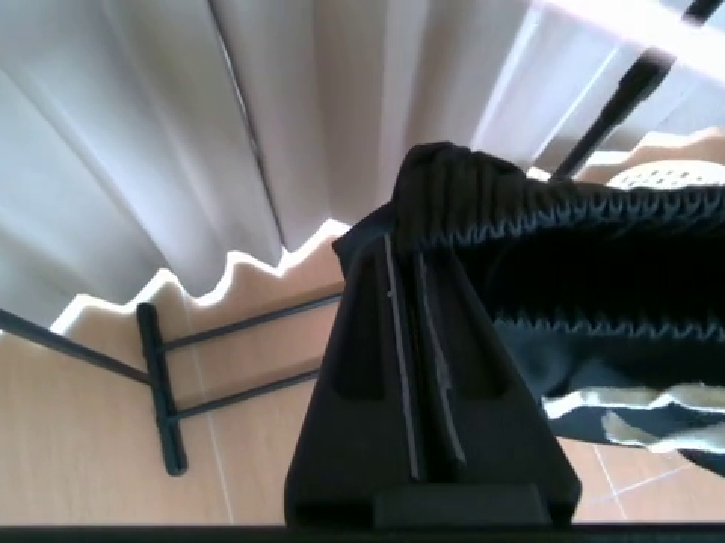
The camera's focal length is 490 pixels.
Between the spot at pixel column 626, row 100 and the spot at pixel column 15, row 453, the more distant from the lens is the spot at pixel column 15, row 453.
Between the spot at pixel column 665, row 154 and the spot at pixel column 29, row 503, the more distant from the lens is the spot at pixel column 665, row 154.
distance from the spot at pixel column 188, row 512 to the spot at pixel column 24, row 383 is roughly 520 millimeters
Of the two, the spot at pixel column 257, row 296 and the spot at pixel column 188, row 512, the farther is the spot at pixel column 257, row 296.
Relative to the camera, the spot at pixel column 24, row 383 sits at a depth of 1200 millimeters.
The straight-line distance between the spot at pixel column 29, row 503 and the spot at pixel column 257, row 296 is 686 millimeters.
